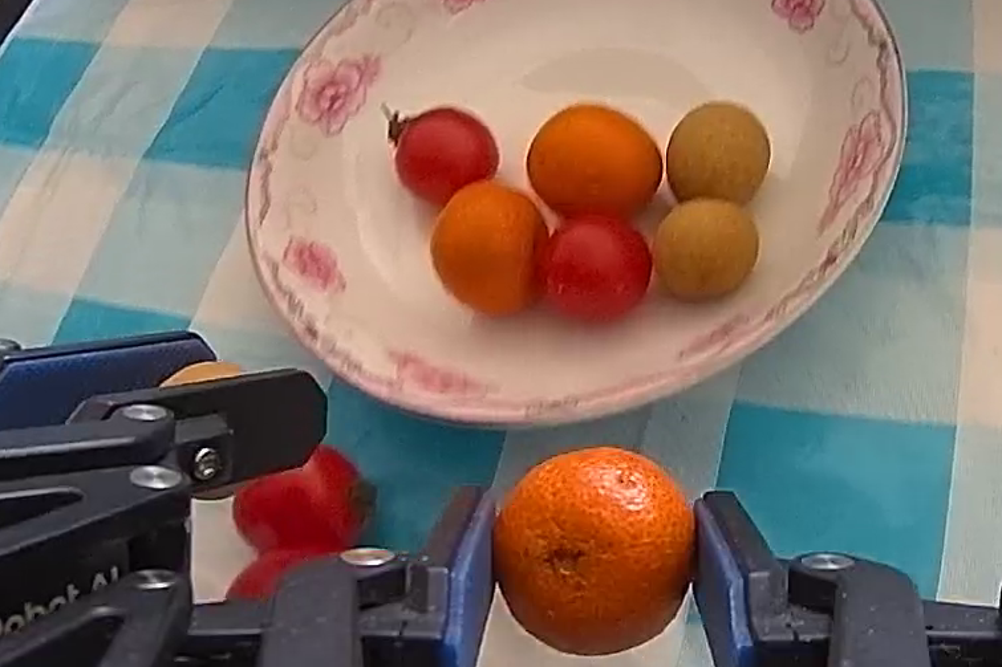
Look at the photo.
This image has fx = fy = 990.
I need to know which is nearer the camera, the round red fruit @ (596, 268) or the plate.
the round red fruit
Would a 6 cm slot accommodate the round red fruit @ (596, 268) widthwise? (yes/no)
yes
